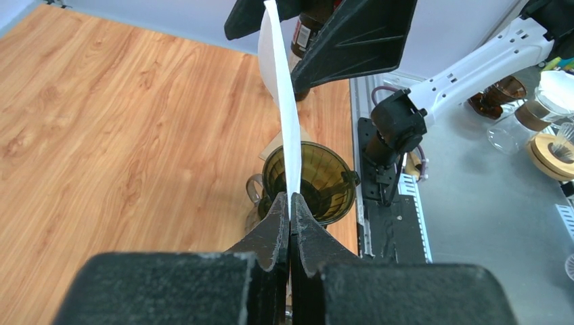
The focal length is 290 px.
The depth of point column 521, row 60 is 0.41 m.
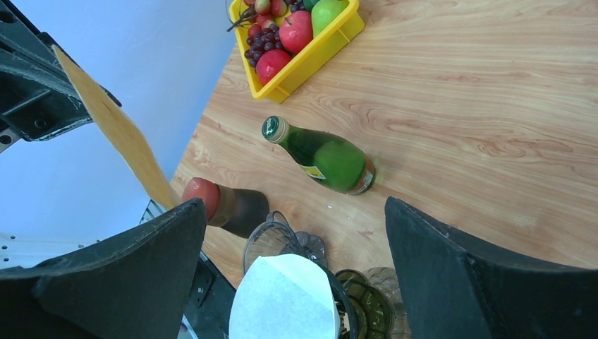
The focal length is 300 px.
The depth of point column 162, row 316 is 0.10 m.
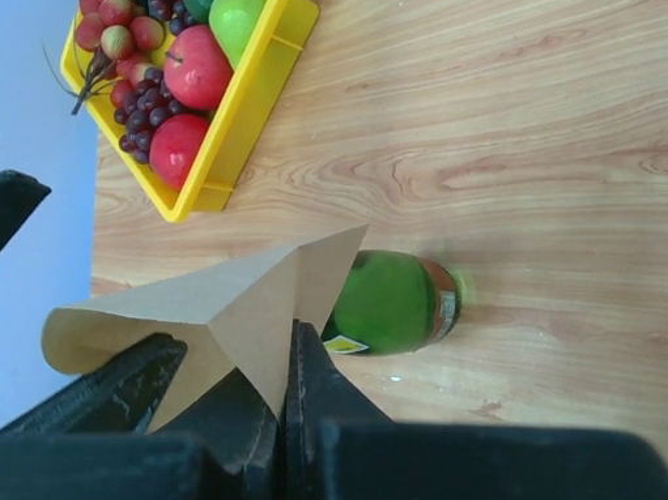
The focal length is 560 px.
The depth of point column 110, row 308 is 0.12 m.
